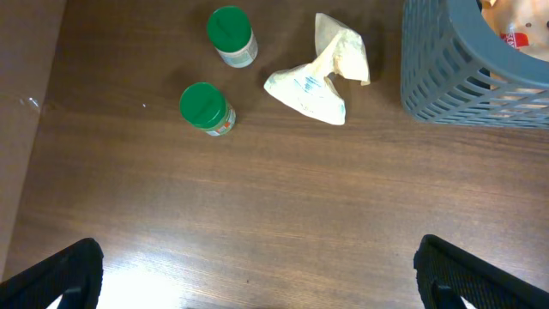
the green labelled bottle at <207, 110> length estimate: 9.3 cm
